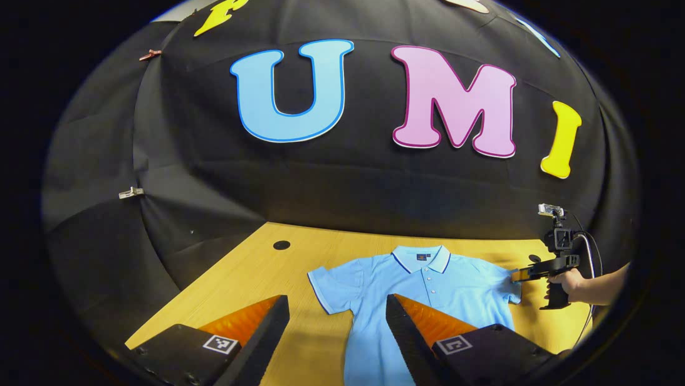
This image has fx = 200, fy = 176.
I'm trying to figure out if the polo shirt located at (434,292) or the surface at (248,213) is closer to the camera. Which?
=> the polo shirt located at (434,292)
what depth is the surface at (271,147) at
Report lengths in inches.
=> 19.9 in
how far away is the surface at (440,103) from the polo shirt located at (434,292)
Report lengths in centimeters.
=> 47.9 cm
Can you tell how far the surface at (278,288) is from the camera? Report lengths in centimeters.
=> 39.0 cm
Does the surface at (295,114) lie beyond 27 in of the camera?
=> no
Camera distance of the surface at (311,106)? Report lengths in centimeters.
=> 44.2 cm
